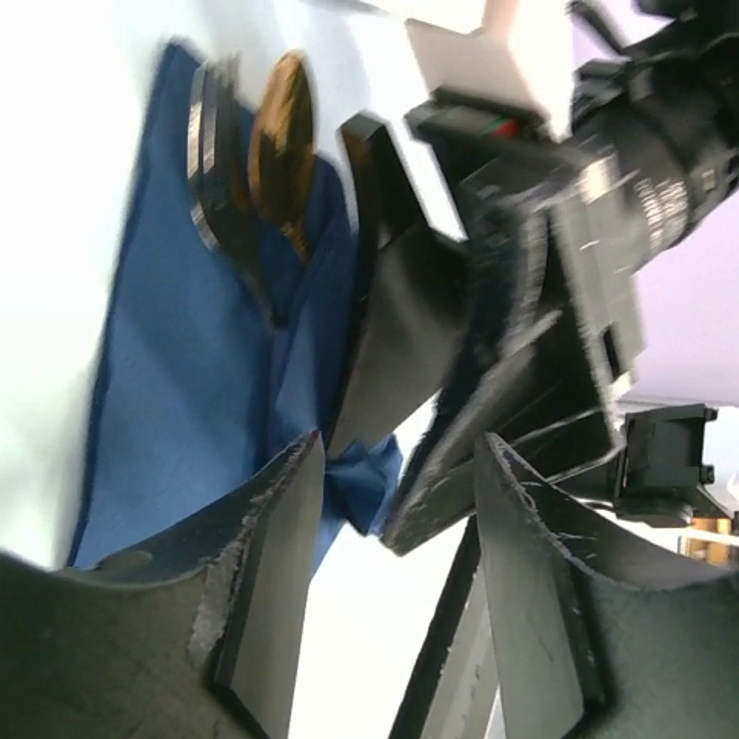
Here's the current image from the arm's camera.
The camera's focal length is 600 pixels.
The lateral correction needed for the slim gold spoon at (x=282, y=131) is to the left.
In the gripper's forward direction, the gap from the tips to the slim gold spoon at (x=282, y=131) measures 96 mm.
